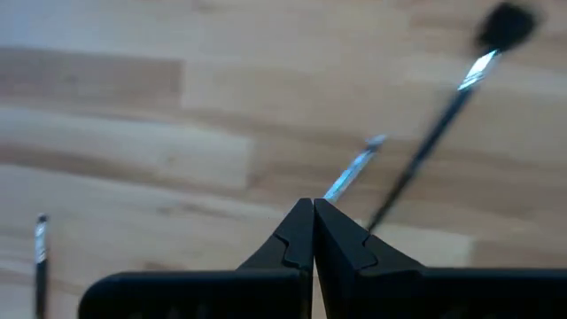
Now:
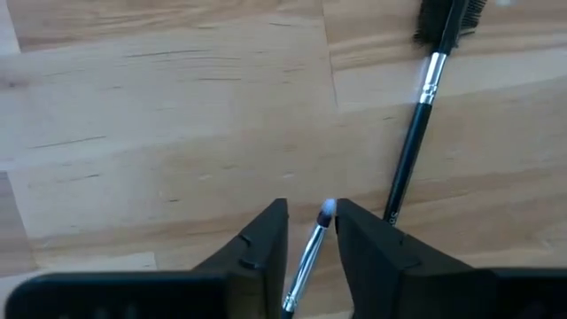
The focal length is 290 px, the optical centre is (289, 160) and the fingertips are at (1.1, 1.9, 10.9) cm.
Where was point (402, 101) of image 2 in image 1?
[451, 81]
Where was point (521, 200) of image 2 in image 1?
[524, 181]
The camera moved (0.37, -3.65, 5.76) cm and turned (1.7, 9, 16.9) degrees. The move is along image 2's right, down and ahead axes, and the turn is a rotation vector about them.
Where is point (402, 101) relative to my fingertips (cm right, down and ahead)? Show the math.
Match in image 1: (451, 81)
Lens distortion: small
Corrected for the turn = (451, 81) rotated by (-1.7, -9, -16.9) degrees = (369, 61)
Parallax in y = 61 - 101 = -40 px
Pixels from centre = 61 - 160 = -99 px
Depth = (focal length * move down - pixels from centre * move ahead) / parallax = (290 * (-3.65) - (-99) * 5.76) / (-40) = (-1058.5 - (-570.24)) / (-40) = -488.26 / (-40) = 12.2 cm
Right of the camera = (x - centre x) * depth / focal length = (402 - 289) * 12.2 / 290 = 4.8 cm
Down from the camera = (y - centre y) * depth / focal length = (101 - 160) * 12.2 / 290 = -2.5 cm
Offset = (right, down, depth) - fingertips = (4.8, -2.5, 12.2) - (1.1, 1.9, 10.9) = (3.7, -4.4, 1.3) cm
Between the fingers? no
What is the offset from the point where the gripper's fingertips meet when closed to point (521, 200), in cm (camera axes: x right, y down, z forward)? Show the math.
Match in image 1: (524, 181)
Lens distortion: small
Corrected for the turn = (524, 181) rotated by (-1.7, -9, -16.9) degrees = (455, 131)
Parallax in y = 131 - 200 = -69 px
Pixels from centre = 131 - 160 = -29 px
Depth = (focal length * move down - pixels from centre * move ahead) / parallax = (290 * (-3.65) - (-29) * 5.76) / (-69) = (-1058.5 - (-167.04)) / (-69) = -891.46 / (-69) = 12.9 cm
Right of the camera: about 10.5 cm
Down from the camera: about 1.8 cm
Offset = (right, down, depth) - fingertips = (10.5, 1.8, 12.9) - (1.1, 1.9, 10.9) = (9.4, -0.1, 2.0) cm
Between the fingers? no
